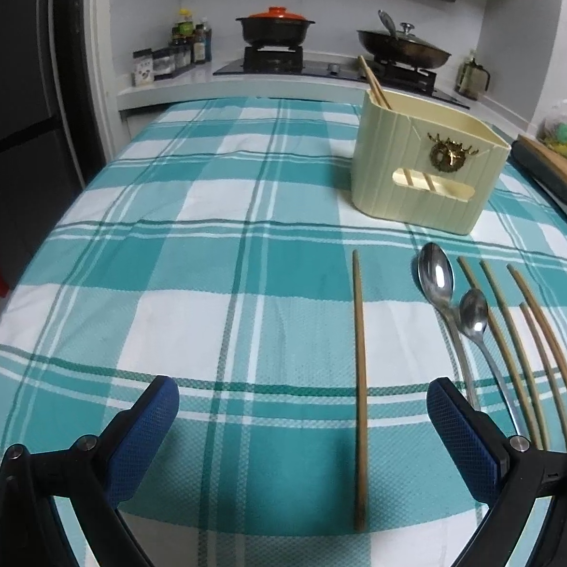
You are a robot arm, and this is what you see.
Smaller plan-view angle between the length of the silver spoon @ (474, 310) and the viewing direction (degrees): 12
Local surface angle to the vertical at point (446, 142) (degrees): 6
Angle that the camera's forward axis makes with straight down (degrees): 41
